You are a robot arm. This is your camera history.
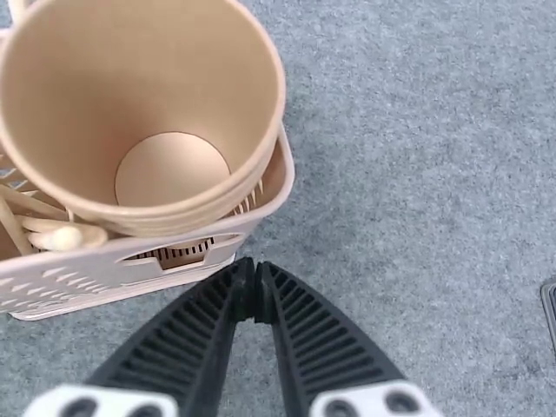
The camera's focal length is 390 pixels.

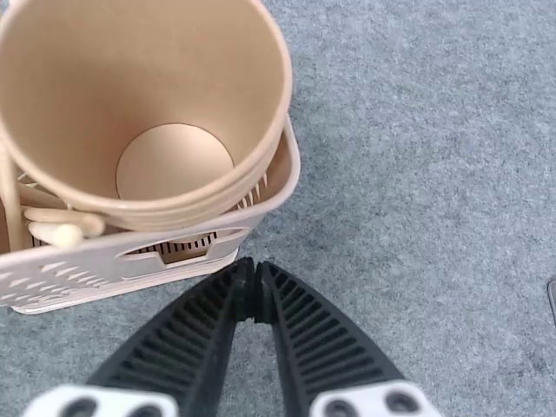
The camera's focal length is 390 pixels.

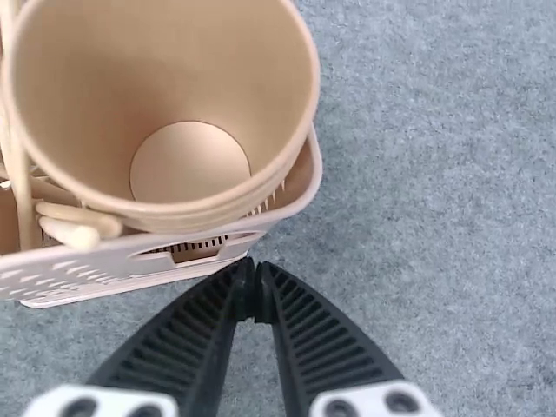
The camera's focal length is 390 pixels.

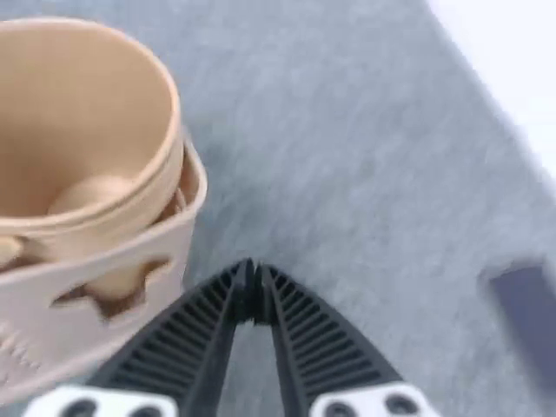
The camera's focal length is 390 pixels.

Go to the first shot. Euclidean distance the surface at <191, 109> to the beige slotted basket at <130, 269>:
7 centimetres
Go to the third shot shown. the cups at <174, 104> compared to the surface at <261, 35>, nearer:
The surface at <261, 35>
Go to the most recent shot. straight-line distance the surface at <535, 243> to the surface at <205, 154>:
33 centimetres
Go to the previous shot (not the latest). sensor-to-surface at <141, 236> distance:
12 centimetres
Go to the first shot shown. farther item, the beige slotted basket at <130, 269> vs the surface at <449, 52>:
The surface at <449, 52>
